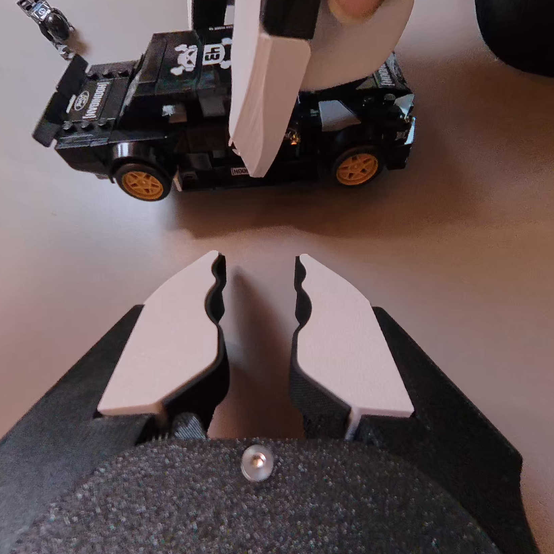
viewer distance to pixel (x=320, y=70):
0.091 meters
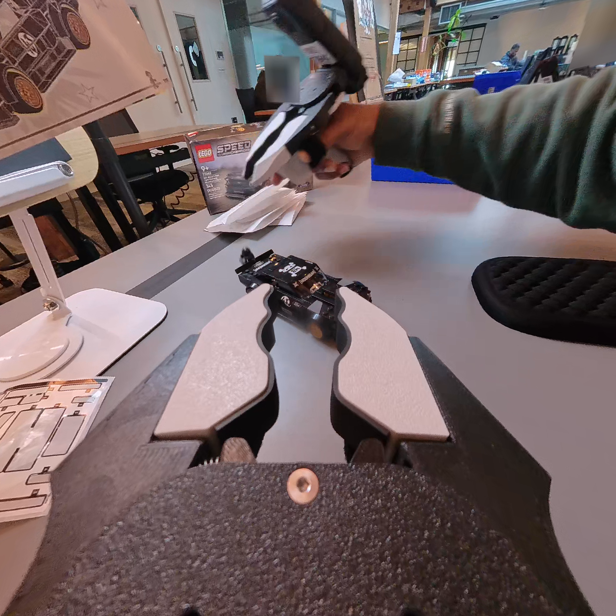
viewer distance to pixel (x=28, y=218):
0.248 meters
